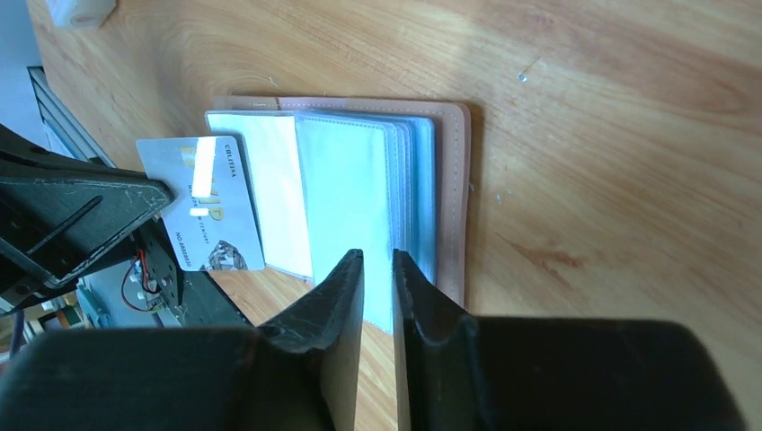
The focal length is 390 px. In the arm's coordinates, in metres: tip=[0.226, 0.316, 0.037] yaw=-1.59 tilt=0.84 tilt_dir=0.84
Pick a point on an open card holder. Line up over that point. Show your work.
Open card holder: at (451, 197)
Where the gripper would land: (384, 247)
Offset right in the image: about 0.026 m
Offset up in the image: about 0.024 m
Image right, in the arm's axes = (cos(yaw), sin(yaw)) = (cos(-1.59), sin(-1.59)) = (-0.019, -1.000)
Image up, in the arm's axes = (-sin(yaw), cos(yaw)) = (1.000, -0.019)
Move = offset right * image right + offset up * image up = 0.026 * (-0.019, -1.000) + 0.024 * (1.000, -0.019) = (0.024, -0.026) m
Goal = tip + move = (0.226, 0.316) + (0.024, -0.026) = (0.250, 0.290) m
Length of the move = sqrt(0.024^2 + (-0.026)^2) = 0.035 m
Lined up before the move (within 0.02 m)? 0.035 >= 0.02, so no
